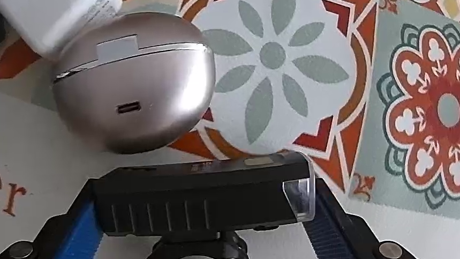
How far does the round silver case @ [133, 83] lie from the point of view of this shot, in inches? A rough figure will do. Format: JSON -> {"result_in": 4}
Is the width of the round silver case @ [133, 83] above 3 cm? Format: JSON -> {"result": true}
